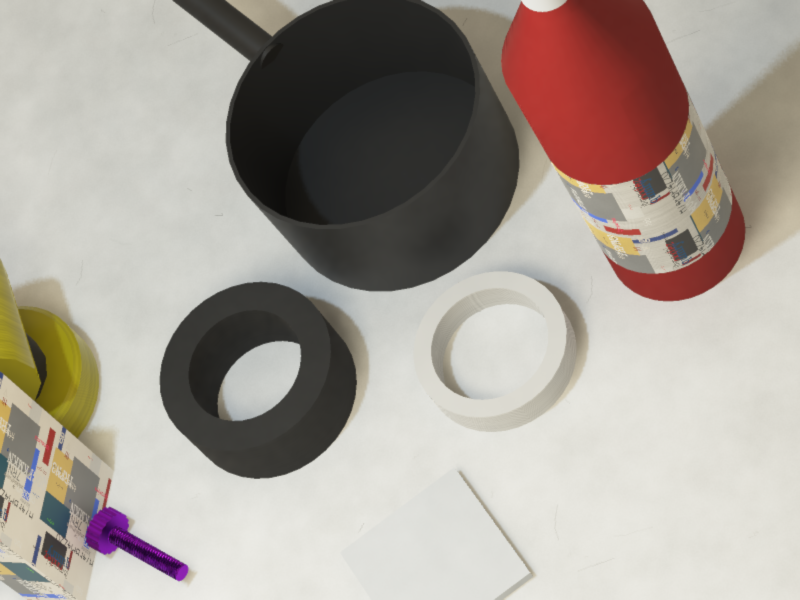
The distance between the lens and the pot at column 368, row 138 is 1.67m.
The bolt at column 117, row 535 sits 1.58m from the camera.
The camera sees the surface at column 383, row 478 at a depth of 1.56m.
